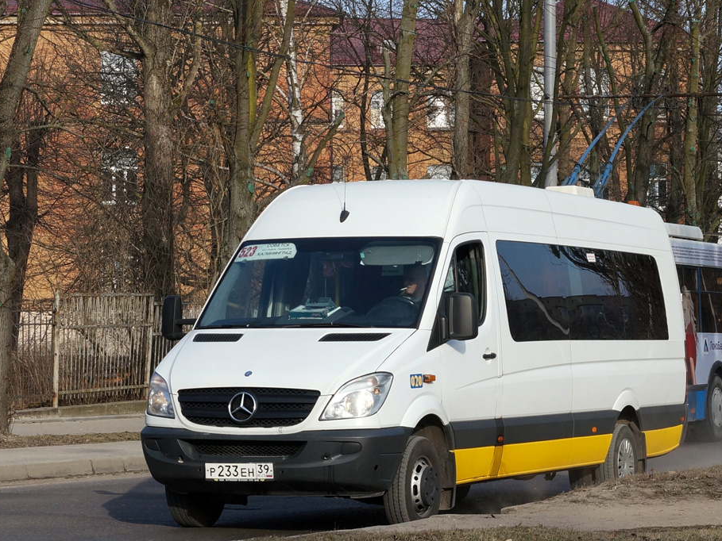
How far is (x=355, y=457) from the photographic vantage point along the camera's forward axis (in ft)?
27.2

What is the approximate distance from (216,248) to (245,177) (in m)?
9.69

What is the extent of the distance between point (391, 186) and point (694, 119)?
2033 centimetres

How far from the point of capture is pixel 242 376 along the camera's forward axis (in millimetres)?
8509

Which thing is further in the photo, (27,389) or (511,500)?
(27,389)

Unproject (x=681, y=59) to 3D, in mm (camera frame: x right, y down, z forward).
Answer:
(7509, -4968, 29953)

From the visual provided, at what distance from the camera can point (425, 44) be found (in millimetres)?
37701

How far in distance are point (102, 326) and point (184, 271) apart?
7.18m

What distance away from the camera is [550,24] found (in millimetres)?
22876

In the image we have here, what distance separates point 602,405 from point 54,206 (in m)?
24.5

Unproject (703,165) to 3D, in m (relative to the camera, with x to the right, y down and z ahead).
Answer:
(7.79, -2.40, 29.03)

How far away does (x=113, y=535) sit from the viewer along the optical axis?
8.97 metres

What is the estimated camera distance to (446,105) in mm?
33730

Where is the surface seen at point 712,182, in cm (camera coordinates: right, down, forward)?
(943, -238, 3423)

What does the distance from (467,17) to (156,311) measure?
27.5 ft

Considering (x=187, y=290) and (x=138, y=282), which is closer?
(x=138, y=282)

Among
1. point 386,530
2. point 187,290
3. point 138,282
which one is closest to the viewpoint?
point 386,530

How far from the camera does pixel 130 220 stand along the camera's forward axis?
2633cm

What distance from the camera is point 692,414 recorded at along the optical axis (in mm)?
17936

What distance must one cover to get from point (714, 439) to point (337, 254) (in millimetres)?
10822

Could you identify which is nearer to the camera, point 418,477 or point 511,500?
point 418,477

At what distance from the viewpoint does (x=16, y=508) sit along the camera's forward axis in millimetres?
10621

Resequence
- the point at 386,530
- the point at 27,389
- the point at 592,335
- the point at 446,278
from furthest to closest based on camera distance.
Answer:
the point at 27,389, the point at 592,335, the point at 446,278, the point at 386,530
